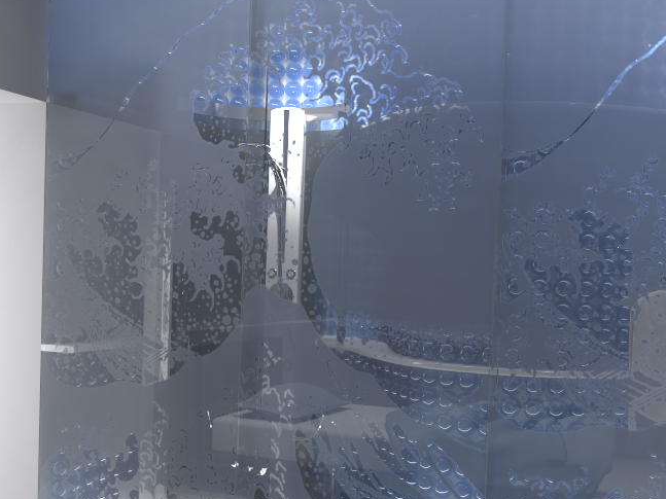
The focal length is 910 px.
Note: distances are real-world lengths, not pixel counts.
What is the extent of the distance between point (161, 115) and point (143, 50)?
296 mm

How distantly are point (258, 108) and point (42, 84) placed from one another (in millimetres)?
1104

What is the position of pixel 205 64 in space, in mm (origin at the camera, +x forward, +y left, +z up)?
(3955, 533, 777)

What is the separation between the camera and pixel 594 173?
3263 millimetres

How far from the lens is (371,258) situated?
3.61 metres

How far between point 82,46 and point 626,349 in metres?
2.68

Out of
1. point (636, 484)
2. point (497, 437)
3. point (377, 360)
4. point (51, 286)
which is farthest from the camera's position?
point (51, 286)

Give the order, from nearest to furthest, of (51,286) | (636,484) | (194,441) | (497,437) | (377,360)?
1. (636,484)
2. (497,437)
3. (377,360)
4. (194,441)
5. (51,286)

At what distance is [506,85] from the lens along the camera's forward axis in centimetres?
340

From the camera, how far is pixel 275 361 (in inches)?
148

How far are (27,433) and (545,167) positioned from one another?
2655 mm

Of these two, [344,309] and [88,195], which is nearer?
[344,309]

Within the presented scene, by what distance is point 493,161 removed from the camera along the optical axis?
3.43m

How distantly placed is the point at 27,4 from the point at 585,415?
9.66ft

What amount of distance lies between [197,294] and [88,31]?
4.20ft

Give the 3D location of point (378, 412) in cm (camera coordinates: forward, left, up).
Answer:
(358, -18, -64)

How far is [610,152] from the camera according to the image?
10.6ft

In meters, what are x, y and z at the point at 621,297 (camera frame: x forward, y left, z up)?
(3.21, -1.03, -0.17)

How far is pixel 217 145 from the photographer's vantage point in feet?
12.9

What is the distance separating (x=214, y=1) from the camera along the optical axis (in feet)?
12.9

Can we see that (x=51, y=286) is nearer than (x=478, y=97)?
No

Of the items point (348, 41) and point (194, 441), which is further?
point (194, 441)

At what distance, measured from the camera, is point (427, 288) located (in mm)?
3519
